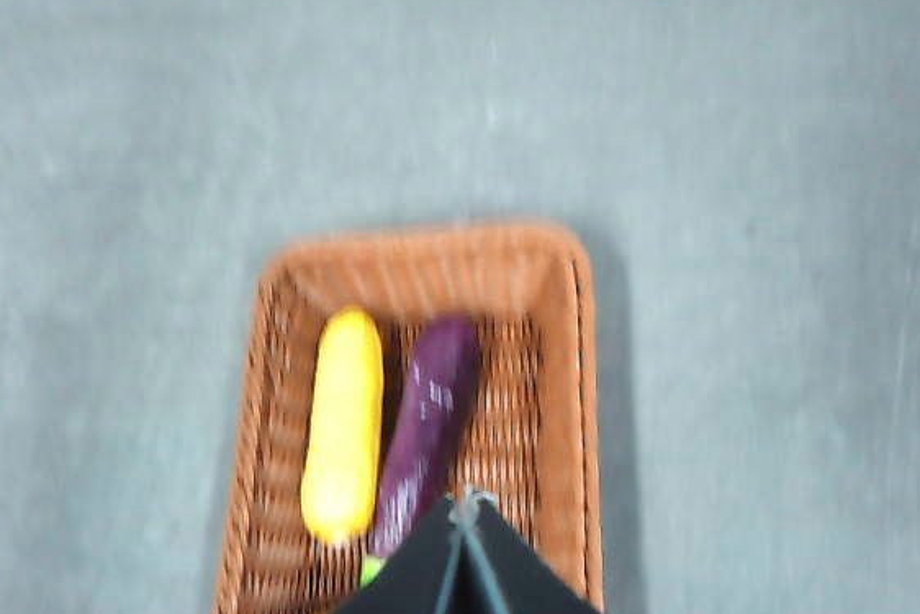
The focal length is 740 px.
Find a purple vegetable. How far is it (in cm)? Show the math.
Location: (423, 431)
Endpoints: (395, 430), (457, 445)
Span in the image = sqrt((457 - 395)^2 + (445 - 430)^2) = 64 px
Physical span ≈ 3.5 cm
Distance = focal length * physical span / span in the image = 740 * 3.5 / 64 = 40.5 cm
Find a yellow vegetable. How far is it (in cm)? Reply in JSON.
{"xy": [341, 428], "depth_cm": 40.6}
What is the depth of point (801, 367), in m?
0.43
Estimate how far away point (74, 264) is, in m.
0.53
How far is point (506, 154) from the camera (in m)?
0.51
